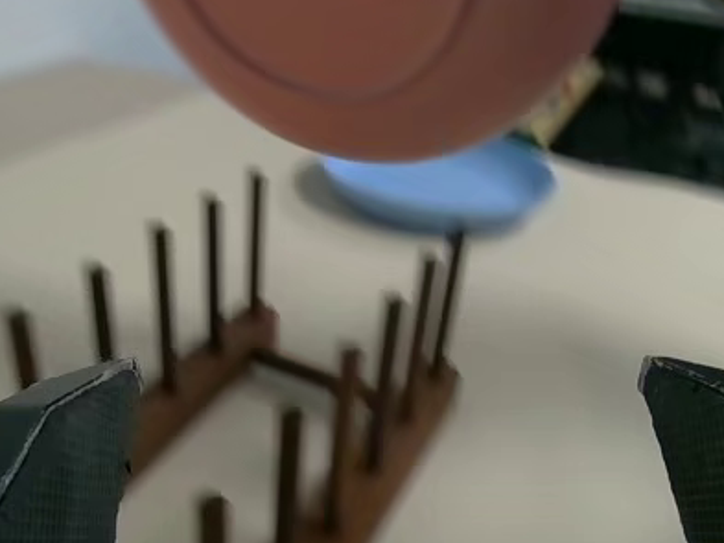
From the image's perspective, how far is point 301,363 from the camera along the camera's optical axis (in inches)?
13.62

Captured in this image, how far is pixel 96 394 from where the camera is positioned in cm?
8.4

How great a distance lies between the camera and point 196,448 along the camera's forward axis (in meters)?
0.30

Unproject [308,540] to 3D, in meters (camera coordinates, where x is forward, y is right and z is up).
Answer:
(0.247, -0.018, -0.093)

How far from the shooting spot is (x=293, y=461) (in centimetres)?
19.1

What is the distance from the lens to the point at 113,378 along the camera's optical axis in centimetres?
9.0

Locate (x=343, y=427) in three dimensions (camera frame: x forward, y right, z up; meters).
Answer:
(0.226, -0.006, -0.049)

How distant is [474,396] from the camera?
0.36 m

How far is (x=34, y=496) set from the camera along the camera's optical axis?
0.07 m

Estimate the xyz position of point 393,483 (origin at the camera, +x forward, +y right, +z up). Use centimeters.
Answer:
(28.5, 1.2, -8.3)

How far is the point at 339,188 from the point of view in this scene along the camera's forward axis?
547 millimetres

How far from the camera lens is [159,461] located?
0.29 meters
